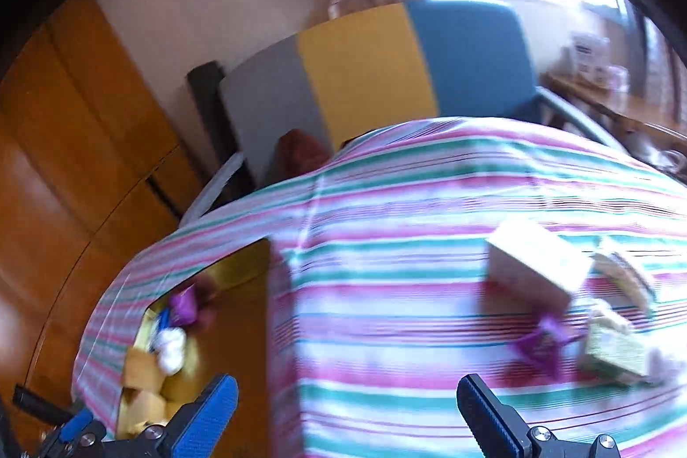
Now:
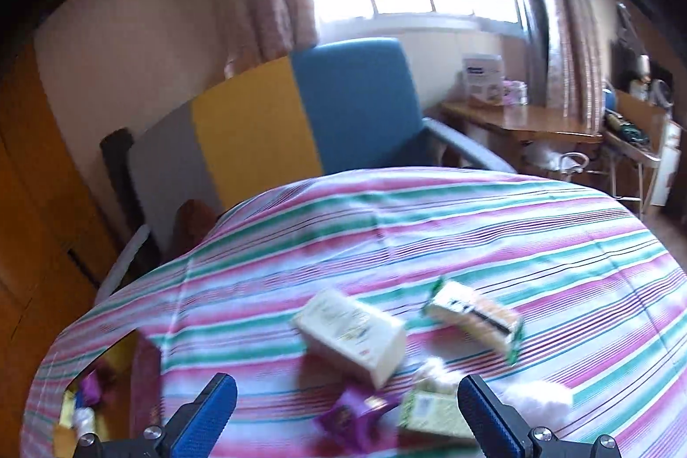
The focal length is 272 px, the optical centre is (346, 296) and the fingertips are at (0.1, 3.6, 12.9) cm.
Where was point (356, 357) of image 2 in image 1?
[560, 284]
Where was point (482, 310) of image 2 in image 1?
[634, 268]
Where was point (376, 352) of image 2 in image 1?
[573, 283]
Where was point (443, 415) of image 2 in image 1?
[622, 350]
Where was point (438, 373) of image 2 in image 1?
[610, 314]
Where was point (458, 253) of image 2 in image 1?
[601, 216]
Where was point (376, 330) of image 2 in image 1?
[573, 262]
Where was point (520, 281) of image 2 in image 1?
[650, 254]
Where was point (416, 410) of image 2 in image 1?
[602, 342]
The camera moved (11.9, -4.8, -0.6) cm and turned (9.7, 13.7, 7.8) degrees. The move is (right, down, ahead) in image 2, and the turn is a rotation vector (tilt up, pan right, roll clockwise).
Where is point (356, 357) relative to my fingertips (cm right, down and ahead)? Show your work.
In image 1: (560, 284)
Lens distortion: too large to triangulate
Depth ≈ 21.2 cm
Right of the camera = (x - centre x) * depth / focal length = (356 - 346) * 21.2 / 272 = 0.8 cm
Down from the camera = (y - centre y) * depth / focal length = (357 - 296) * 21.2 / 272 = 4.8 cm
Offset = (right, down, depth) - fingertips = (0.8, 4.8, 21.2) - (0.1, 3.6, 12.9) = (0.7, 1.2, 8.3) cm
Between the fingers? no
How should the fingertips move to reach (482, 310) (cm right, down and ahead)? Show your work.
In image 1: (634, 268)
Lens distortion: too large to triangulate
Depth ≈ 23.5 cm
Right of the camera ≈ 12.9 cm
Down from the camera ≈ 1.3 cm
Offset = (right, down, depth) - fingertips = (12.9, 1.3, 23.5) - (0.1, 3.6, 12.9) = (12.8, -2.3, 10.6) cm
Between the fingers? no
